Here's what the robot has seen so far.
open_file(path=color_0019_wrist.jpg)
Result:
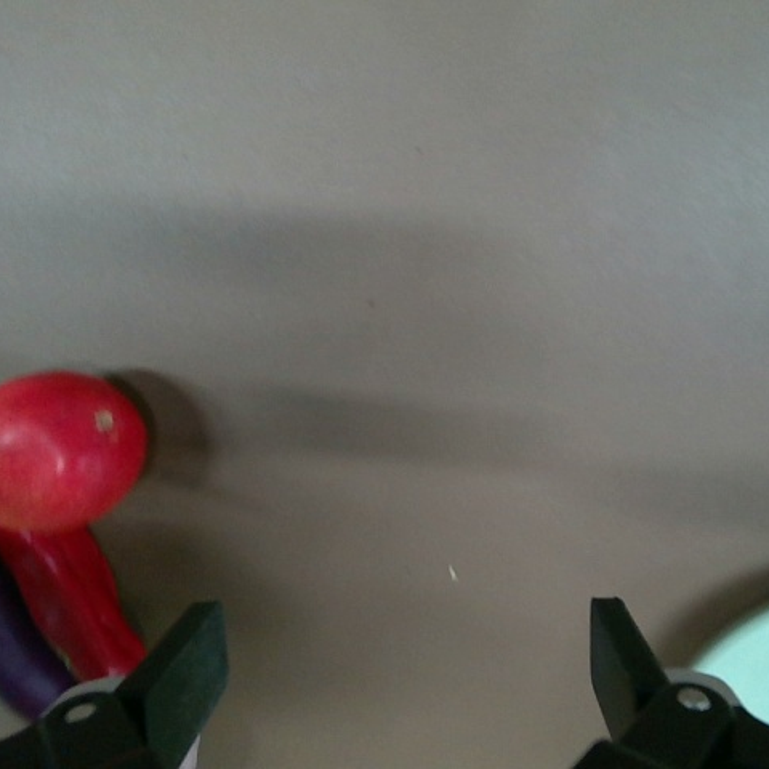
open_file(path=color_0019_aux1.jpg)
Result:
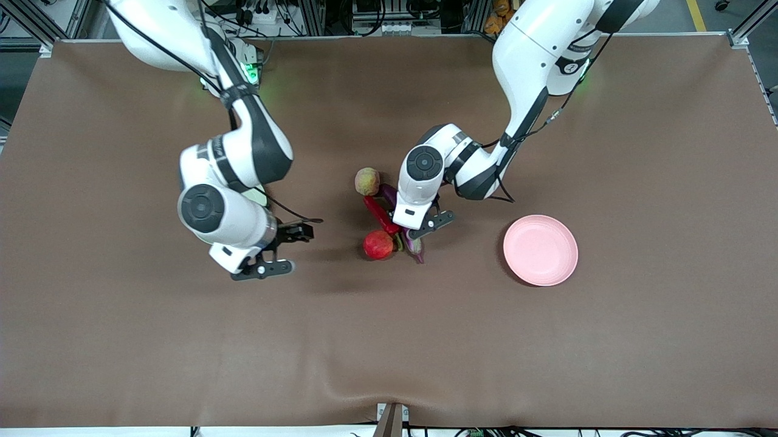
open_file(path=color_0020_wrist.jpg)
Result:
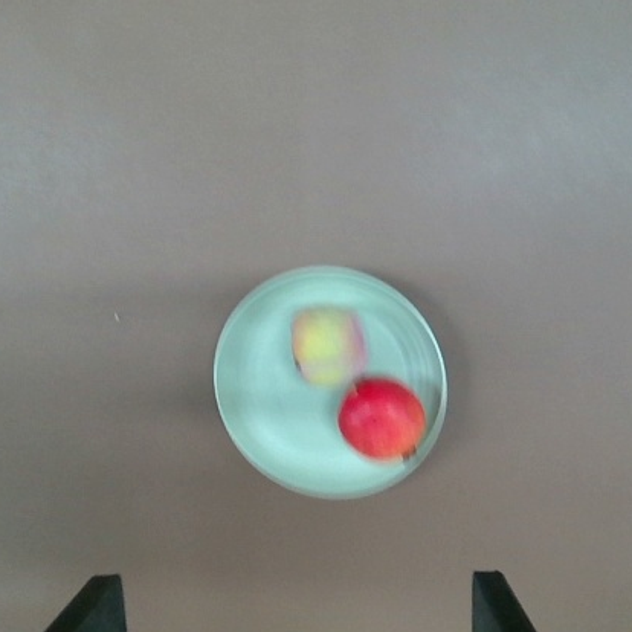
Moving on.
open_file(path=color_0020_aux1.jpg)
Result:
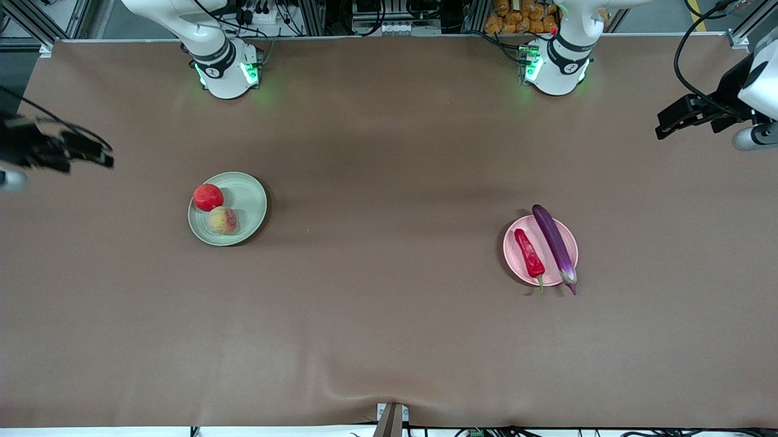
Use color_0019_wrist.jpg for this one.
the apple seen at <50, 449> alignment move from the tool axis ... 17 centimetres left, 2 centimetres up
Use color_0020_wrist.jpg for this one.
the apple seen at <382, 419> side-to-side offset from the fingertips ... 5 centimetres right
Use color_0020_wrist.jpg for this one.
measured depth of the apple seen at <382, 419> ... 51 centimetres
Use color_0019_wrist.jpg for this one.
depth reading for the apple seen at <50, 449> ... 28 centimetres
